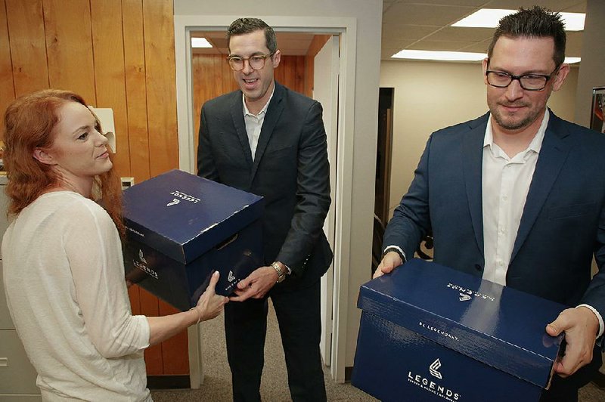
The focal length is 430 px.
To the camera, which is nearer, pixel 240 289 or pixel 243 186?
pixel 240 289

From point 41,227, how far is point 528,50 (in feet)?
3.95

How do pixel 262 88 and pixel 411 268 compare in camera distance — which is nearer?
pixel 411 268

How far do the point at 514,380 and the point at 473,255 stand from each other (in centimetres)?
42

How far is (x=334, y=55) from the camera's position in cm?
222

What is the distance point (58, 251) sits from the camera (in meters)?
0.92

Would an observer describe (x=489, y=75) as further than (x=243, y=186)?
No

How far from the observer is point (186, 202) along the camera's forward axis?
47.5 inches

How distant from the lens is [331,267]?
8.14 ft

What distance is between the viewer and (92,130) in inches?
41.9

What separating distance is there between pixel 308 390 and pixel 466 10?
2.81 metres

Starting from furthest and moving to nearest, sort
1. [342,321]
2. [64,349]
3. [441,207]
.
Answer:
[342,321] > [441,207] > [64,349]

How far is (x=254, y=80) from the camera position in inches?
59.1

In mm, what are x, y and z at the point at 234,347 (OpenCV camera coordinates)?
(-275, 592, 1717)

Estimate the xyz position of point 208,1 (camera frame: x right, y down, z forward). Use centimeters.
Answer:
(-44, -94, 201)

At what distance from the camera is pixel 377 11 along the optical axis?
208 centimetres

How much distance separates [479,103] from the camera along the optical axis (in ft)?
20.6

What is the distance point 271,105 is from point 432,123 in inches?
202

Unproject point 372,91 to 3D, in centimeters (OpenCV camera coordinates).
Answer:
(35, -55, 215)

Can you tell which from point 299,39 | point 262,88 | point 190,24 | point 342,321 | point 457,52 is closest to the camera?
point 262,88

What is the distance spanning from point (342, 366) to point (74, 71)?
210cm

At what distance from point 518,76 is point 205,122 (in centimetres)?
108

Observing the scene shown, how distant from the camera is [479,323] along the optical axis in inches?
33.0
